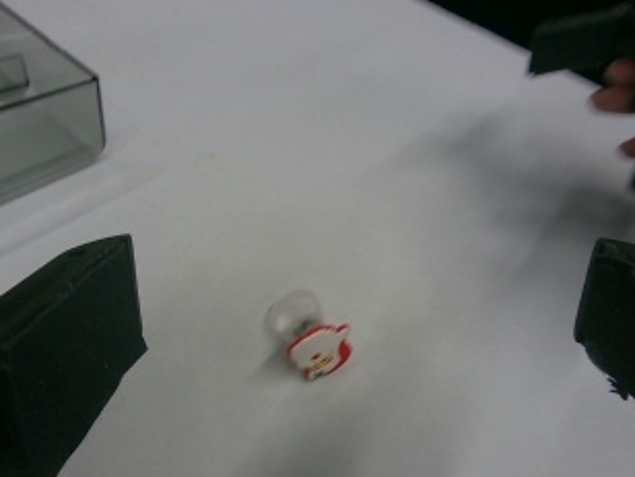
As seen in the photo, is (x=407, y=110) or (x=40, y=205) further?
(x=407, y=110)

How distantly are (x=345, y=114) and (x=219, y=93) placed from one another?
78 mm

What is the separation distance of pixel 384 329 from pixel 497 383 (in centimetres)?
5.0

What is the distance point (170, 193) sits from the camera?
208mm

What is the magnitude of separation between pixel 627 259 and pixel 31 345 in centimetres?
9.3

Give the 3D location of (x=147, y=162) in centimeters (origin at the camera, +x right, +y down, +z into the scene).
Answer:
(-8.3, -3.7, 21.8)

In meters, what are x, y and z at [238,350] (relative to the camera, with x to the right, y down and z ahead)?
(-0.029, 0.041, 0.166)

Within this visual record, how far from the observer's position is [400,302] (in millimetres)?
197

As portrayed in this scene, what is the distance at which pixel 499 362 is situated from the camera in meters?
0.188

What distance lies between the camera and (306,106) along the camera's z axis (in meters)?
0.279

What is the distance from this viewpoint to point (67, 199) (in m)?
0.192

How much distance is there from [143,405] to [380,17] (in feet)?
1.210

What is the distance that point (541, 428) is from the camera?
17.3cm

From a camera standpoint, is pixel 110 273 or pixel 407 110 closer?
pixel 110 273

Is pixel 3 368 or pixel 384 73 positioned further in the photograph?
pixel 384 73

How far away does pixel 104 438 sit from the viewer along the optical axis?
137 millimetres

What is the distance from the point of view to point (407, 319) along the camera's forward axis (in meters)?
0.193

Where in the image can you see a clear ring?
(312, 339)
